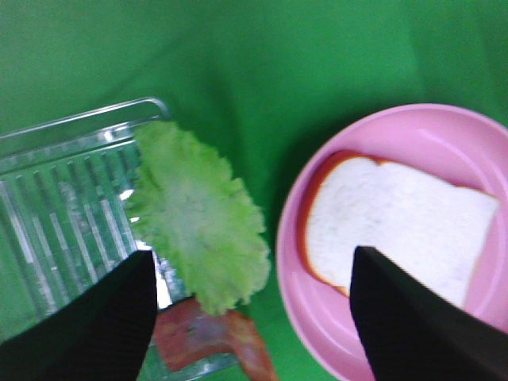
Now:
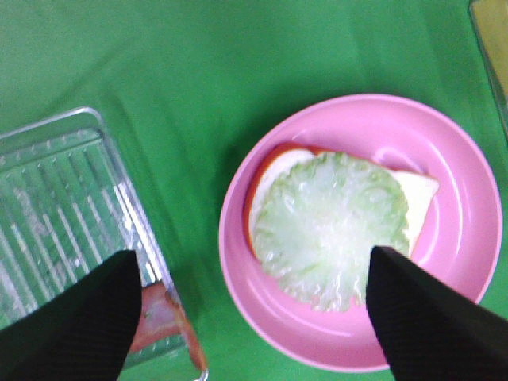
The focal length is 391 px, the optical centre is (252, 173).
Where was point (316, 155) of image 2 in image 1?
[378, 164]
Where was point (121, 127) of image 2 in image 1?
[176, 123]
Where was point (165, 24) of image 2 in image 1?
[229, 19]
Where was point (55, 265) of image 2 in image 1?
[95, 269]
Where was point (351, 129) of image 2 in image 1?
[411, 140]
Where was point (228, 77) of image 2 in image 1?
[289, 79]
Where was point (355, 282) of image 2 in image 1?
hidden
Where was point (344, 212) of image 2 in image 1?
[403, 225]
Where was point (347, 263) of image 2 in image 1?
hidden
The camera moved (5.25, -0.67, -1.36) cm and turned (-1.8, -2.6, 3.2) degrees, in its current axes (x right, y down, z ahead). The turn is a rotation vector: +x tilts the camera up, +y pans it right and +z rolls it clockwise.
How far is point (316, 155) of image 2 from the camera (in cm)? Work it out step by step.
Match in image 1: (378, 164)
Lens distortion: small
Without the rotation = (378, 164) rotated by (1.8, 2.6, -3.2) degrees = (397, 144)
Disparity in x = 397 - 316 = 81 px
Pixels from centre = 397 - 252 = 145 px
Depth = (focal length · move right - pixels from centre · move ahead) / disparity = (391 · 5.25 - 145 · (-1.36)) / 81 = (2052.75 - (-197.2)) / 81 = 2249.95 / 81 = 27.8 cm
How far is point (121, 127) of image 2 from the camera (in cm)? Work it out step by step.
Match in image 1: (176, 123)
Lens distortion: small
Without the rotation = (176, 123) rotated by (1.8, 2.6, -3.2) degrees = (191, 115)
Disparity in x = 191 - 121 = 70 px
Pixels from centre = 191 - 252 = -61 px
Depth = (focal length · move right - pixels from centre · move ahead) / disparity = (391 · 5.25 - (-61) · (-1.36)) / 70 = (2052.75 - 82.96) / 70 = 1969.79 / 70 = 28.1 cm
